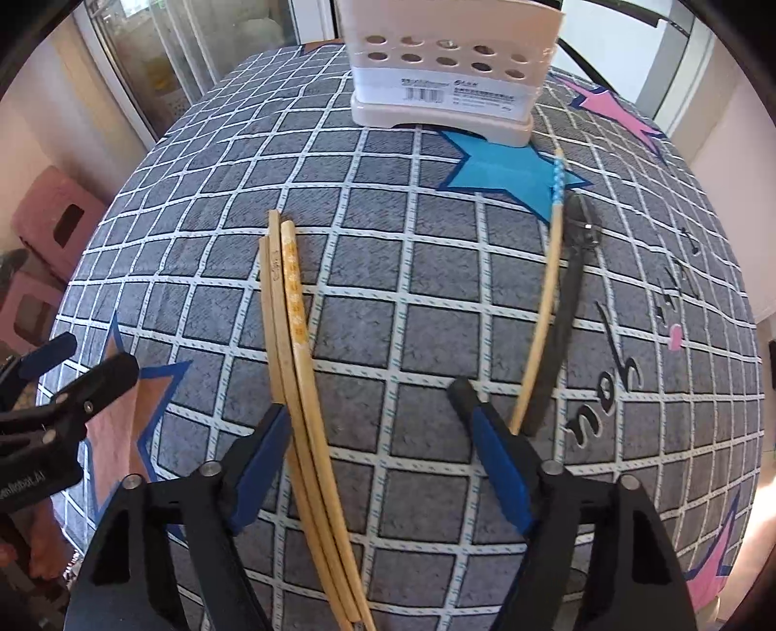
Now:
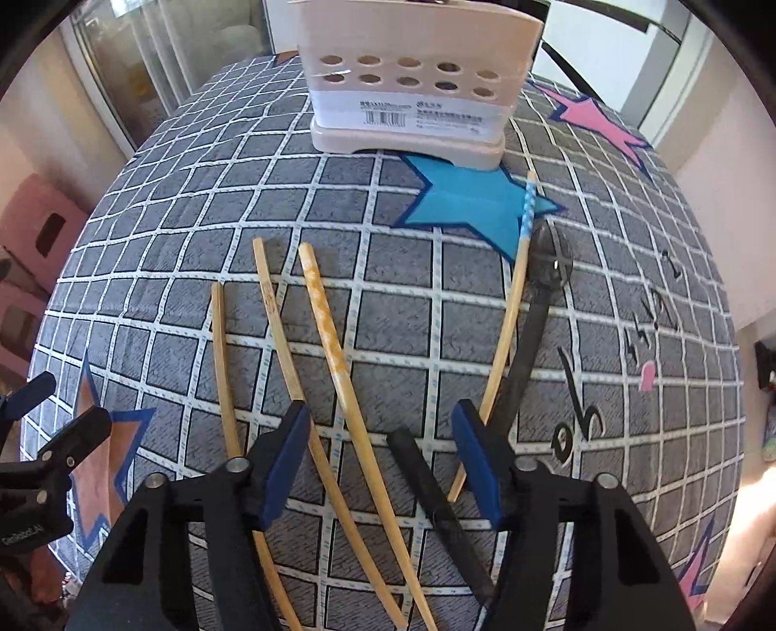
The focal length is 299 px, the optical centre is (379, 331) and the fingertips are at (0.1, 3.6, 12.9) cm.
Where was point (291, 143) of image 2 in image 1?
[331, 119]
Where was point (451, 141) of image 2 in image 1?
[484, 118]
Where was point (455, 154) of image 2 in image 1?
[489, 130]
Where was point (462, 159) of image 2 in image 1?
[495, 136]
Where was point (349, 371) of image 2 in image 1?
[404, 314]
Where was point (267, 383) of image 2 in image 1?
[319, 327]
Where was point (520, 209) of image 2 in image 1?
[550, 180]
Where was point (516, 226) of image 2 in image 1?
[548, 194]
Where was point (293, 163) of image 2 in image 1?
[335, 135]
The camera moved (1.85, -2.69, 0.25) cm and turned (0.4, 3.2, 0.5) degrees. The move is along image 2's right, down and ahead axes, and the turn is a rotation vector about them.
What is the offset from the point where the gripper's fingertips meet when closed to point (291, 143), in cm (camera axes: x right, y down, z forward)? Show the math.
Same point in image 1: (331, 119)
Lens distortion: too large to triangulate
Depth ≈ 21.0 cm
Right of the camera ≈ -7.5 cm
Down from the camera ≈ -16.0 cm
From the fingertips = (right, down, depth) − fingertips = (-7.5, -16.0, 21.0) − (0.1, 3.6, 12.9) = (-7.6, -19.6, 8.1) cm
Between the fingers? no
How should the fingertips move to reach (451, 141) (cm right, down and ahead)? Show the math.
Same point in image 1: (484, 118)
Lens distortion: too large to triangulate
Depth ≈ 18.0 cm
Right of the camera ≈ 5.2 cm
Down from the camera ≈ -13.8 cm
From the fingertips = (right, down, depth) − fingertips = (5.2, -13.8, 18.0) − (0.1, 3.6, 12.9) = (5.1, -17.4, 5.1) cm
Between the fingers? no
